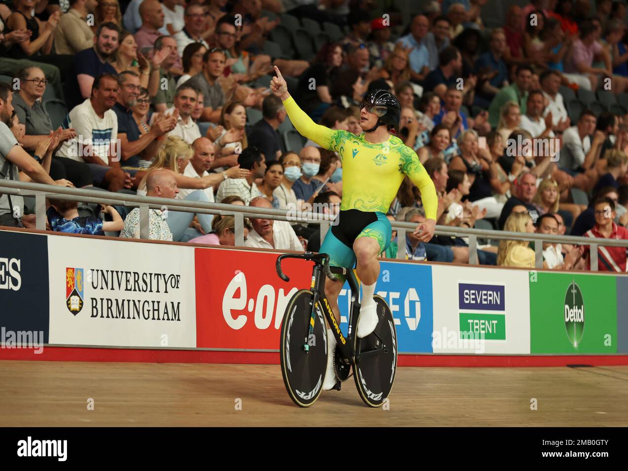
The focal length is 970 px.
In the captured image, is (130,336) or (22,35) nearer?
(130,336)

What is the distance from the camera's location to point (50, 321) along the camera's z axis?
298 inches

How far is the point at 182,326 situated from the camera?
8428 mm

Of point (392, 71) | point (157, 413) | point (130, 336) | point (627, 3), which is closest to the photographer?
point (157, 413)

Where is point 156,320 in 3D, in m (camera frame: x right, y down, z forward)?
(-1.33, 0.72, 8.26)

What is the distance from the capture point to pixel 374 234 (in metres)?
6.58

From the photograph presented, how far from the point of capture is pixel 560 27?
756 inches

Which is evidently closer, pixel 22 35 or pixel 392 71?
pixel 22 35

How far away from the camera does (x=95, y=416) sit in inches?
219

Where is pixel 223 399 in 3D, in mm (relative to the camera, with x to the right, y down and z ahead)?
(-619, 1119, 6640)

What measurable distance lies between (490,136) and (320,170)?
3919 millimetres

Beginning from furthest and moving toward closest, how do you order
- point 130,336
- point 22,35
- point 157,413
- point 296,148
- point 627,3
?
point 627,3 > point 296,148 > point 22,35 > point 130,336 > point 157,413

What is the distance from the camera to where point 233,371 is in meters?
8.26

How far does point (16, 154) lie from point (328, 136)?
2.67 m

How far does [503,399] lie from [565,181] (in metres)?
7.72

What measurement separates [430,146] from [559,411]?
21.0ft

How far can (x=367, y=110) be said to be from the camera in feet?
22.1

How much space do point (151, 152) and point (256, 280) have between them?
2.13 metres

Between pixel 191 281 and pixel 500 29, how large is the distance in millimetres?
10938

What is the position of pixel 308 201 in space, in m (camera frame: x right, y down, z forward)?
(-0.06, -0.38, 10.91)

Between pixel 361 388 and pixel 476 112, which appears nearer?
pixel 361 388

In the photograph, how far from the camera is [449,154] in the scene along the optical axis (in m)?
13.6

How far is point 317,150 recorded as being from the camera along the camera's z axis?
37.2 ft
